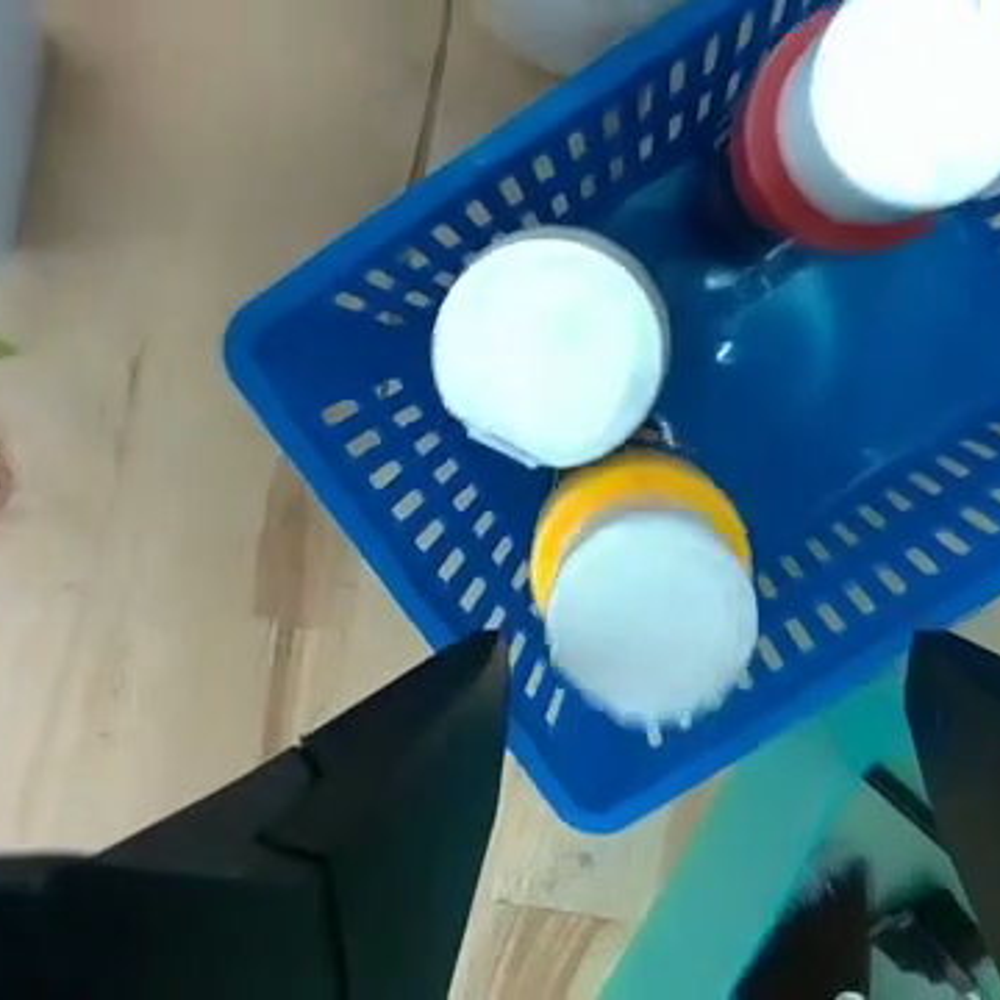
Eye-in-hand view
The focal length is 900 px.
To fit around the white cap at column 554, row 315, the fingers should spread 2.7 cm.
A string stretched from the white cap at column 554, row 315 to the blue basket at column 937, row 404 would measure 13.3 cm.
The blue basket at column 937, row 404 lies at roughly 20.9 cm from the camera.
